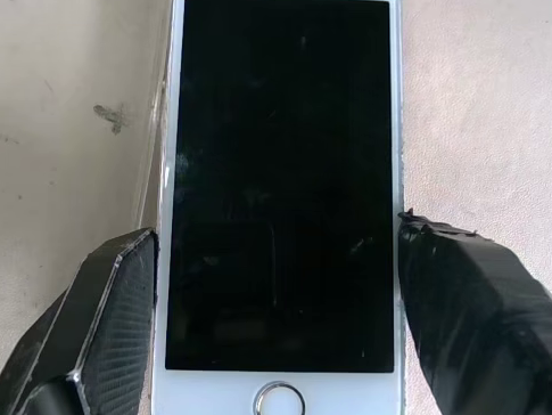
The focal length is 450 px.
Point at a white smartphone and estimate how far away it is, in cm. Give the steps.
Position in the image: (279, 179)
Edges: (159, 187), (402, 187)
Size in the image = 402 - 159 = 243 px
Real size ~ 5.5 cm
Depth = focal length * real size / size in the image = 450 * 5.5 / 243 = 10.2 cm
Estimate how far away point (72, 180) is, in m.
0.11
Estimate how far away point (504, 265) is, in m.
0.07
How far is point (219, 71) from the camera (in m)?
0.10
